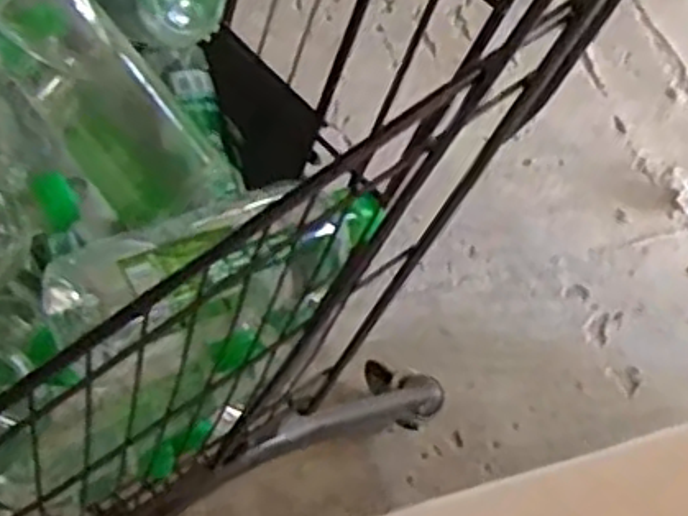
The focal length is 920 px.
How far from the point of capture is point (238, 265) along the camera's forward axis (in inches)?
16.27

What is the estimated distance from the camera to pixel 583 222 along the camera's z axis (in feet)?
4.34

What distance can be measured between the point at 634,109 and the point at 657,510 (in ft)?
3.68

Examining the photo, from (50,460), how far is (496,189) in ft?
3.02

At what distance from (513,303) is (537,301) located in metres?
0.03

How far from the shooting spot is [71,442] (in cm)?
53.0

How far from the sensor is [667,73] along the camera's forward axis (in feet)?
4.76

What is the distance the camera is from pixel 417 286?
1280 mm

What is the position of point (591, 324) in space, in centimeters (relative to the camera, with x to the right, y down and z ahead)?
(32.2, 8.5, 126.3)

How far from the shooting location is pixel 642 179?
54.01 inches

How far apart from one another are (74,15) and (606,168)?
39.94 inches

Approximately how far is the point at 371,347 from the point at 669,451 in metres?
0.84

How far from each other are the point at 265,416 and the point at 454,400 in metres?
0.61

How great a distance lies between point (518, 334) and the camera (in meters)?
1.26

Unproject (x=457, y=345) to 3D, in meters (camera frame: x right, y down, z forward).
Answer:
(0.149, 0.116, 1.268)

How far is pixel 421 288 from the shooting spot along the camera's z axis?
1.28m

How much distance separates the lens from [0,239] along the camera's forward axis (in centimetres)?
48.3

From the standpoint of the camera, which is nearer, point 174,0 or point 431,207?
point 174,0

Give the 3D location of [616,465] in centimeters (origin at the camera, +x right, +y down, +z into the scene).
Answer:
(11.6, 8.9, 41.9)
